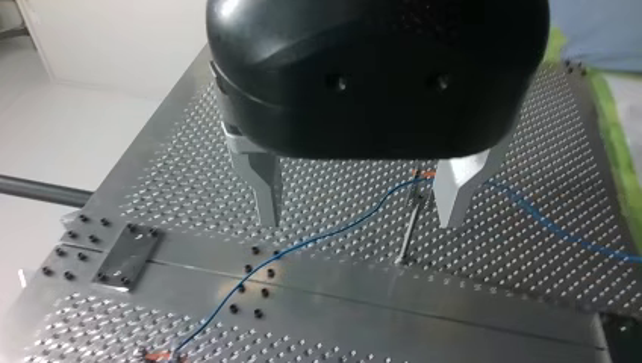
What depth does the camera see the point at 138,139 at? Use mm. I'd say 759 millimeters.
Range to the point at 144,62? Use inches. Roughly 71.6 inches from the viewpoint.
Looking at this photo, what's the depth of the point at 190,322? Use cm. Estimated at 54.1 centimeters.
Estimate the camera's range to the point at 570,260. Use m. 0.642 meters.
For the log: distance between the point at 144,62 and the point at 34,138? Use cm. approx 50.3 centimeters
